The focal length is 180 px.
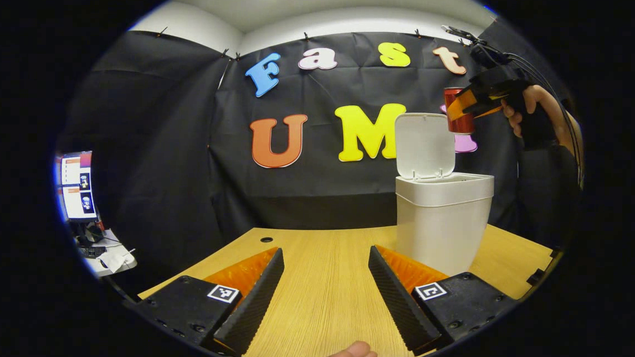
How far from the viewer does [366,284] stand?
12.75 inches

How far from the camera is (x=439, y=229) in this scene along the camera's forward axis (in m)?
0.234

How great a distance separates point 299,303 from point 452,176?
1.629 ft

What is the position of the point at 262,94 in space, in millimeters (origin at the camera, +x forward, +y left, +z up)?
(796, 291, 496)

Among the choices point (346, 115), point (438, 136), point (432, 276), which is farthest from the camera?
point (346, 115)

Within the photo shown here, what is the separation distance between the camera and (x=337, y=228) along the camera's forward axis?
0.746 meters

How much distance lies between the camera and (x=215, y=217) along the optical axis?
0.799 m

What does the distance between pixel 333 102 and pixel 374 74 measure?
29.8cm

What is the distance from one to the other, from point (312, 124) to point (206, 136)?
549mm

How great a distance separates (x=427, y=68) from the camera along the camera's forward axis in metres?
0.654

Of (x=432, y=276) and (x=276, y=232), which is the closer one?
(x=432, y=276)

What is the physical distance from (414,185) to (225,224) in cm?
89.3

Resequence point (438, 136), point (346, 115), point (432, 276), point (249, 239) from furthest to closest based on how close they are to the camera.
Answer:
point (346, 115)
point (249, 239)
point (438, 136)
point (432, 276)

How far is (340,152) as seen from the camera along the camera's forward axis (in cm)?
75.1

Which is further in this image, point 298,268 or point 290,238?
point 290,238

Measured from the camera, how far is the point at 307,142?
773mm

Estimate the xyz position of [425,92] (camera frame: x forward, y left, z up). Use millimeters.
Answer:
(673, -542, 503)

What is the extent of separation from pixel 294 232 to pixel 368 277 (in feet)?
1.360

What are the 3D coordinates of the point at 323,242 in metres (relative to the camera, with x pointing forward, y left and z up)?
(0.589, -0.018, -0.256)

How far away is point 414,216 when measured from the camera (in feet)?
0.873

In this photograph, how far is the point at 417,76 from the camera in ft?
2.242

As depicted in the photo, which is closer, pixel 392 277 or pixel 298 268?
pixel 392 277

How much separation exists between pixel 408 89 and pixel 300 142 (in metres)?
0.628
